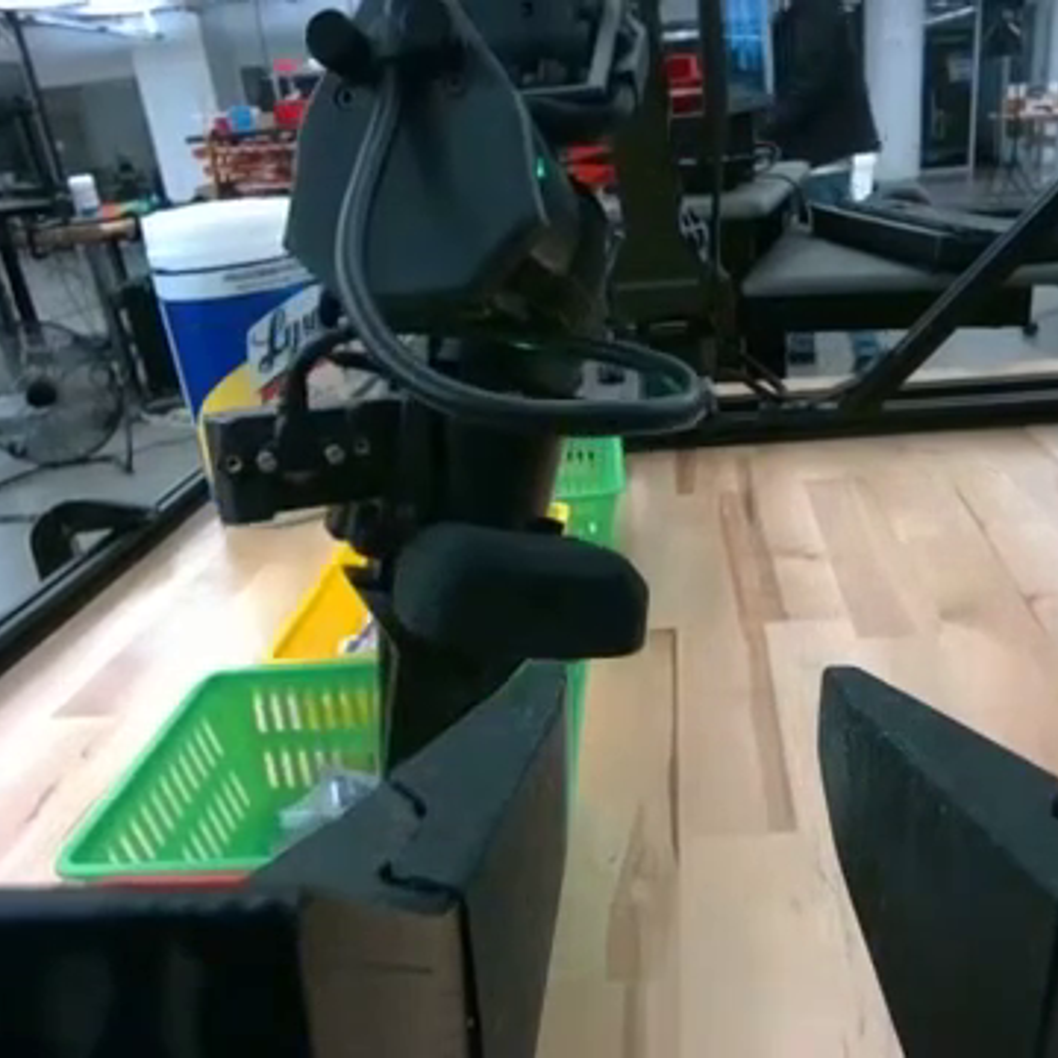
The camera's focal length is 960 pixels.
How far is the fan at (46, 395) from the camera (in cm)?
340.5
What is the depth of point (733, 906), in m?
0.343
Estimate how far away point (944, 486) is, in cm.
68.3
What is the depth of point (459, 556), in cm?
23.6
